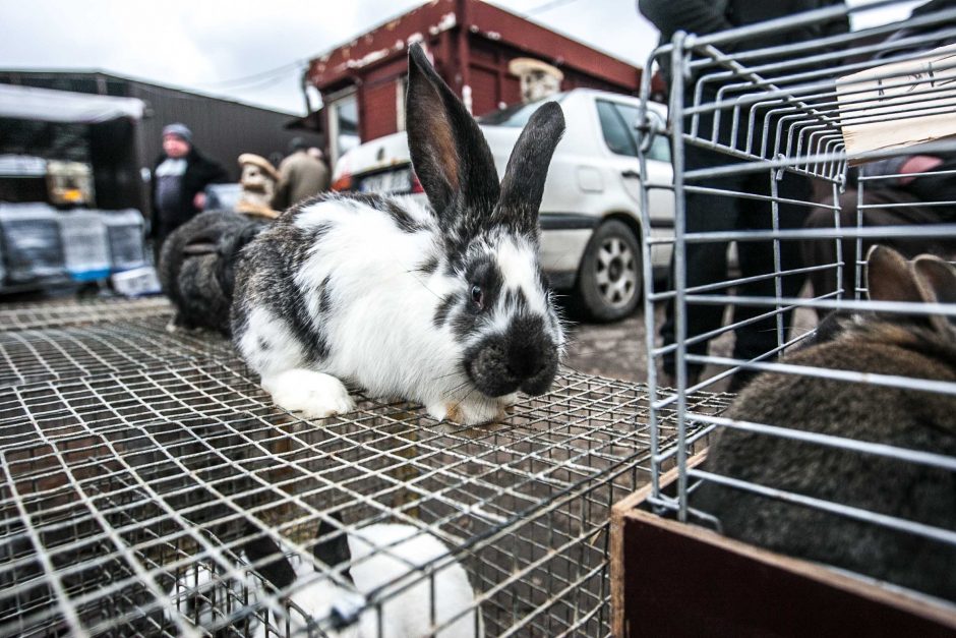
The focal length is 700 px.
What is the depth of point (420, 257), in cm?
154.2
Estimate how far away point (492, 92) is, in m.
5.792
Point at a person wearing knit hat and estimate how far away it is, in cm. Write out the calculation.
Pixel: (180, 181)
Edge pixels: (158, 248), (188, 127)
Span in pixels = √((188 − 158)² + (248 − 127)²) = 125 px
Physical span ≈ 85.0 cm
Distance = focal length × physical span ÷ span in pixels = 700 × 85.0 ÷ 125 = 476.0 cm
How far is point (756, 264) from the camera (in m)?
2.233
